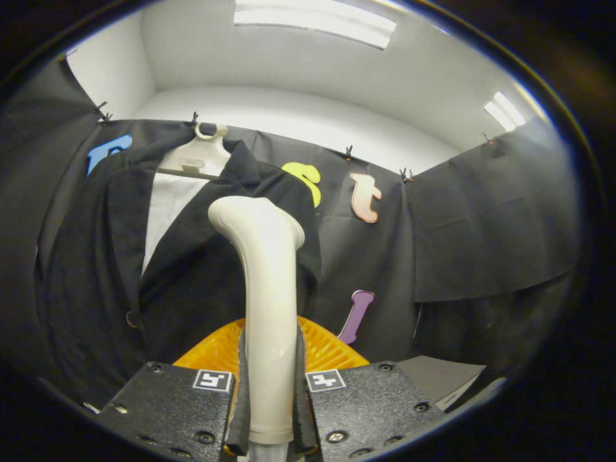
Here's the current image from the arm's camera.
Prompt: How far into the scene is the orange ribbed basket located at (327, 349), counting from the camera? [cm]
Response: 8.9

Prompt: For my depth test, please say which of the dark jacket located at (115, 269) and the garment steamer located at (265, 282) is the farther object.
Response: dark jacket

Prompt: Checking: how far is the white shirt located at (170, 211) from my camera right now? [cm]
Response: 21.9

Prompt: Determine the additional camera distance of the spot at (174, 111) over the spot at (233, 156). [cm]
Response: 88.6

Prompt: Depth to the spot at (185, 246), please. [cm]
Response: 19.6

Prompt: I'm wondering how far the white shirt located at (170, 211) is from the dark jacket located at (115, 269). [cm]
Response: 11.4

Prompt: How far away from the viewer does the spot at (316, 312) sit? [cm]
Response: 74.4

